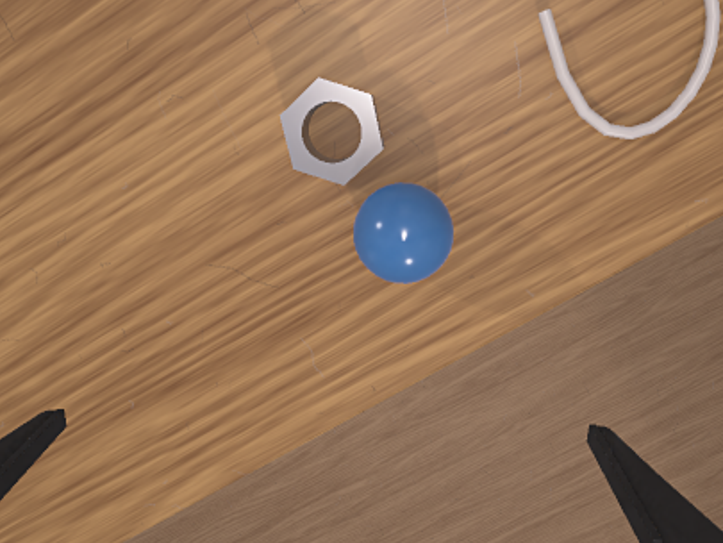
Operator: what depth is pixel x=95, y=209 at
Round it. Use a full sentence.
Robot: Pixel x=95, y=209 is at a depth of 30 centimetres.
Operator: depth of pixel x=36, y=129
Round it. Use a full sentence.
Robot: Measured from the camera, pixel x=36, y=129 is 29 centimetres away.
Operator: From the camera's point of view, is the nut @ x=302, y=138 more than 40 centimetres away?
Robot: No
Operator: Find out if the ball @ x=402, y=233 is farther than 36 centimetres from the camera
Robot: No
